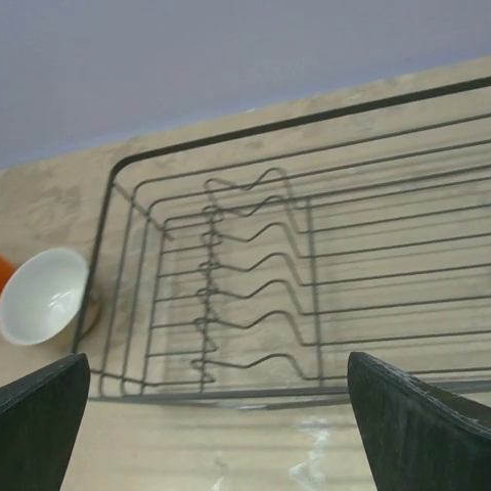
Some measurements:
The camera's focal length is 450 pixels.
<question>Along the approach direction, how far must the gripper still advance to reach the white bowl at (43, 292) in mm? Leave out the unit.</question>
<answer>278</answer>
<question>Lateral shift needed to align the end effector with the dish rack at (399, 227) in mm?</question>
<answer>186 right</answer>
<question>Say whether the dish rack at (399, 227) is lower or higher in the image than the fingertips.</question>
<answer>higher</answer>
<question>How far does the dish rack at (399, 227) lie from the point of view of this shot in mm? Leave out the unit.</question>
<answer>448</answer>
